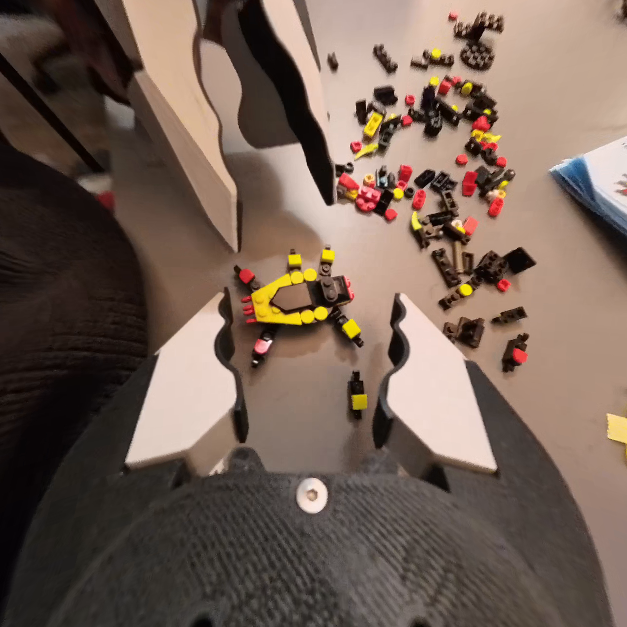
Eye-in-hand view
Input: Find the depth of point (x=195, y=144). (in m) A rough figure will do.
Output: 0.10 m
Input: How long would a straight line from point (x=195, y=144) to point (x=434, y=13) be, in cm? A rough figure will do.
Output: 33 cm
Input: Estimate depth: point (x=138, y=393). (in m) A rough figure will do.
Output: 0.07 m
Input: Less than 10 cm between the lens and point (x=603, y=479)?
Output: nope
